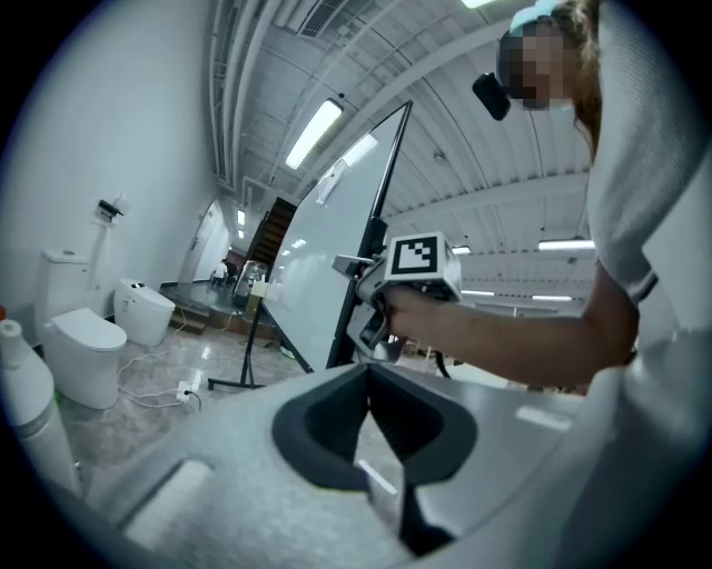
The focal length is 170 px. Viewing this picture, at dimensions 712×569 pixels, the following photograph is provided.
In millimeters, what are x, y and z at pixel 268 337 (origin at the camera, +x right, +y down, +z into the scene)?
(-1558, 924, 2564)

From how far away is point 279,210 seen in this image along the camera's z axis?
3.22 meters

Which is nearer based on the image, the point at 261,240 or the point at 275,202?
the point at 275,202

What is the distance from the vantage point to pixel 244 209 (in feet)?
11.64

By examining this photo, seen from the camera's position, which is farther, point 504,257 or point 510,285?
point 510,285

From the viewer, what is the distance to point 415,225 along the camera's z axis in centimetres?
296.2

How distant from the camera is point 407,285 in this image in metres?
0.21

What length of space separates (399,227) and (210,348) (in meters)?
3.60

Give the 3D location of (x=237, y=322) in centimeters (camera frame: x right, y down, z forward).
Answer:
(-199.0, 64.7, 232.2)

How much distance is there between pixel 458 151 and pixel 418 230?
5.978ft

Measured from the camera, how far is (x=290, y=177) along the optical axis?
2469 mm

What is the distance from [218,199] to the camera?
2.89 meters

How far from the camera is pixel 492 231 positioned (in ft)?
7.67

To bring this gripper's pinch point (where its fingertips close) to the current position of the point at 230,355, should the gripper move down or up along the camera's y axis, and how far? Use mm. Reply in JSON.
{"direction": "down", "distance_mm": 808}

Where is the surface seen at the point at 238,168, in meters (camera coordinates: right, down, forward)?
(-2.135, -2.013, 2.211)

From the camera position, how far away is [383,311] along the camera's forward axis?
219mm

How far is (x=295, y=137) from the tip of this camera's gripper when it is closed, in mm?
2553

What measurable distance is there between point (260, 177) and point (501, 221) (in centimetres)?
419.1

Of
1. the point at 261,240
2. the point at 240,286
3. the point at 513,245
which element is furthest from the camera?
the point at 261,240

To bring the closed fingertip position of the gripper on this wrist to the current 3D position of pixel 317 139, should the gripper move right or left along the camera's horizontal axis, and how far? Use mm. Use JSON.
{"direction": "left", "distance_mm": 448}

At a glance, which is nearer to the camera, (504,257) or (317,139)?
(317,139)

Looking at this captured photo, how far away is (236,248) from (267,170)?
2.78 meters

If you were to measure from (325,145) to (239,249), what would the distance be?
396.6 centimetres

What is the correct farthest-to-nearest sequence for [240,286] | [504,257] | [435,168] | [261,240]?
[261,240]
[240,286]
[504,257]
[435,168]

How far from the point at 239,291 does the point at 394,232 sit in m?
3.58

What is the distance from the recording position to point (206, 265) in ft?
11.10

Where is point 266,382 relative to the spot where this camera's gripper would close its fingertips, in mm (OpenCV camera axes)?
(-936, 934, 1274)
